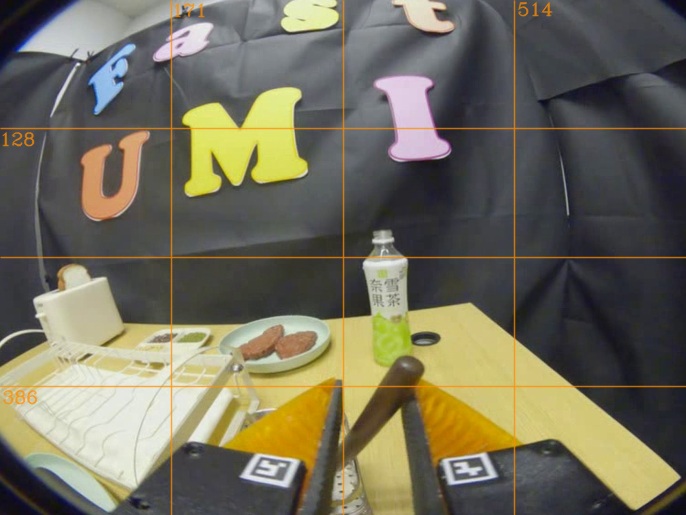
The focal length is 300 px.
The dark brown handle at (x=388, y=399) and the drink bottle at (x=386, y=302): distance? About 10.9 inches.
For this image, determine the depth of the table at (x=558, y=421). About 7.6 inches.
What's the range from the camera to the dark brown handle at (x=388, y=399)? About 4.2 inches.
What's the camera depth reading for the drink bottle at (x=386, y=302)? About 15.0 inches.
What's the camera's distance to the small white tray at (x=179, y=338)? About 21.5 inches.
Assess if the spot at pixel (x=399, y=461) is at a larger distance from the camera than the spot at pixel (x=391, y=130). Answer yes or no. No.
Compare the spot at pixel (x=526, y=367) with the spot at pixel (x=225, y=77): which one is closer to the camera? The spot at pixel (x=526, y=367).
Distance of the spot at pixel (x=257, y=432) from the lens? About 3.5 inches.
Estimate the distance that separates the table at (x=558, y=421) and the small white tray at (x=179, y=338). About 26.6 inches.
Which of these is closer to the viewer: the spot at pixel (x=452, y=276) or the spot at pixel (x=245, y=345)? The spot at pixel (x=245, y=345).
